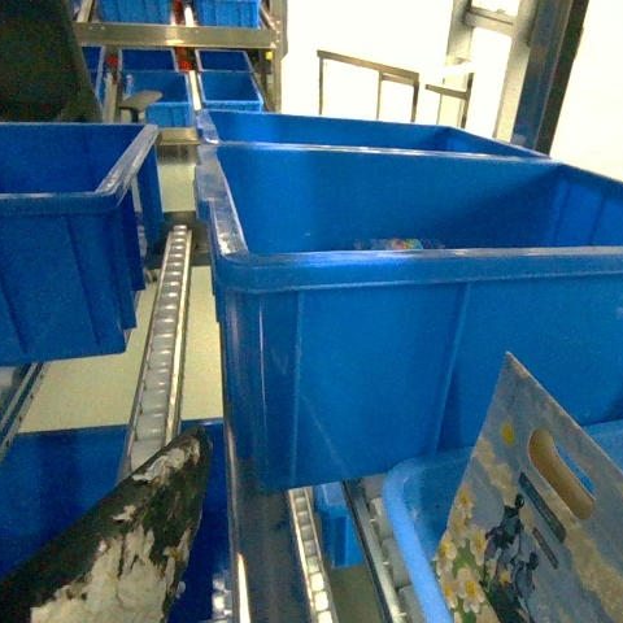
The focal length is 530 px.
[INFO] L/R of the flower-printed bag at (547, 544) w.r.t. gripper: right
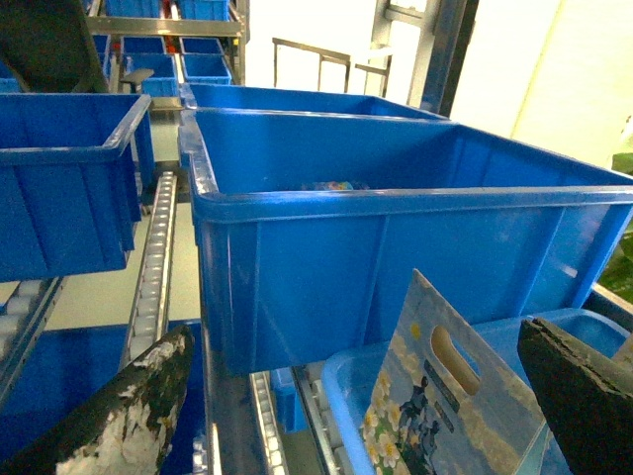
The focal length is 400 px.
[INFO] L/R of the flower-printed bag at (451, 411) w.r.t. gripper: right
